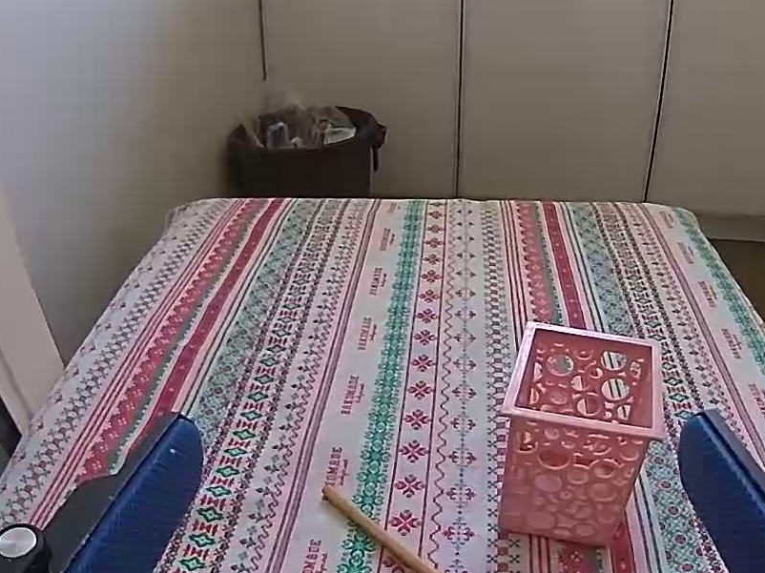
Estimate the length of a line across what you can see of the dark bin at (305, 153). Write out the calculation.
Real size ~ 27.7 cm
Opposite edges: (225, 151), (381, 151)
Size in pixels = 381 - 225 = 156 px
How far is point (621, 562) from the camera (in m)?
0.294
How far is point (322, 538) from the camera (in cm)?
30.8
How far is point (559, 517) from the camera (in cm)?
29.9
